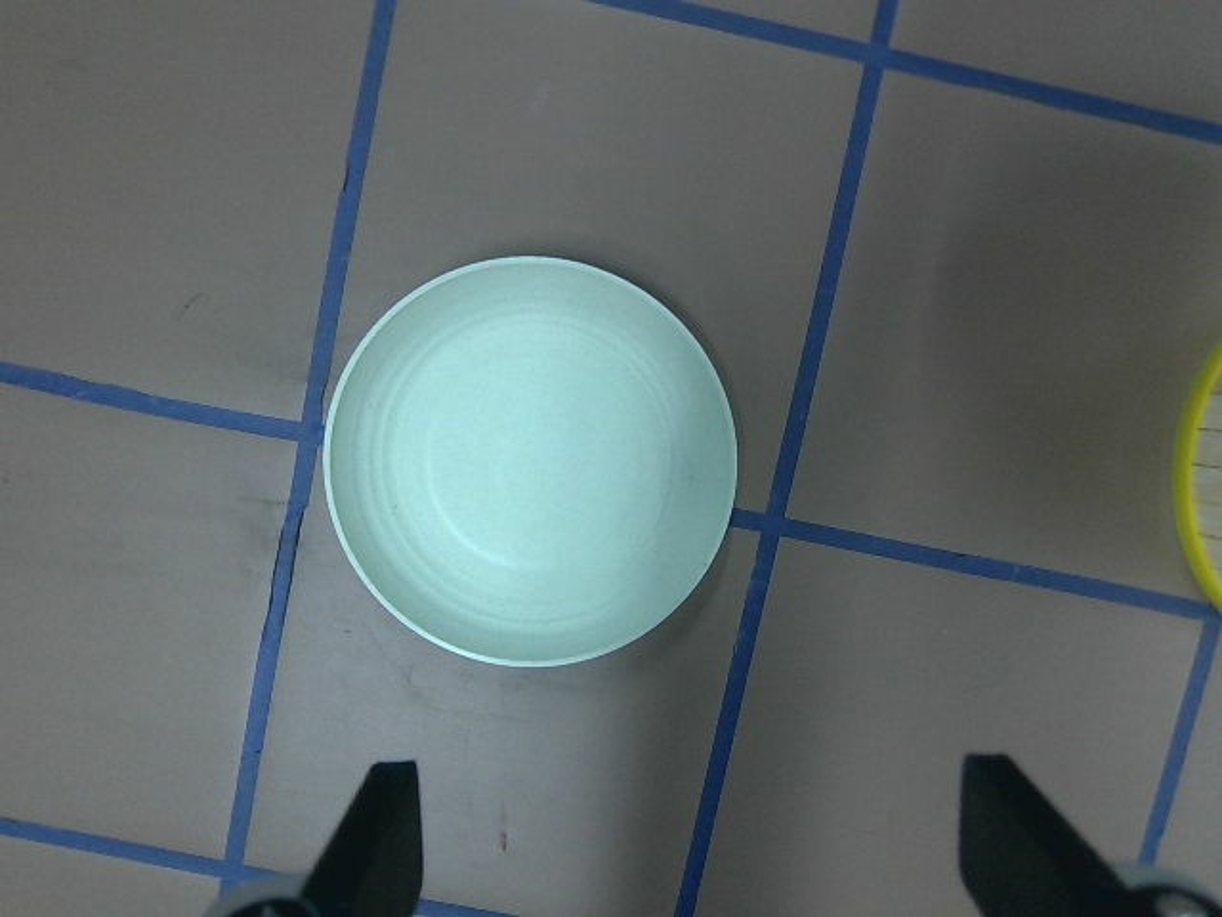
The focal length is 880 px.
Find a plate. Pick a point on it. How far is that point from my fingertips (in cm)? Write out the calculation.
Where the fingertips would meet: at (684, 778), depth ≈ 16.0 cm
Plate: at (531, 453), depth ≈ 45.3 cm
Forward = object depth - fingertip depth = 45.3 - 16.0 = 29.3 cm
Right of the fingertips ≈ -5.7 cm
Down from the fingertips ≈ -6.0 cm
Total distance = √(forward² + right² + down²) = √(29.3² + (-5.7)² + (-6.0)²) = 30.4 cm
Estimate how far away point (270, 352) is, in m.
0.449
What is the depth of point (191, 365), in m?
0.449
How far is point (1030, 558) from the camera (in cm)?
46.5
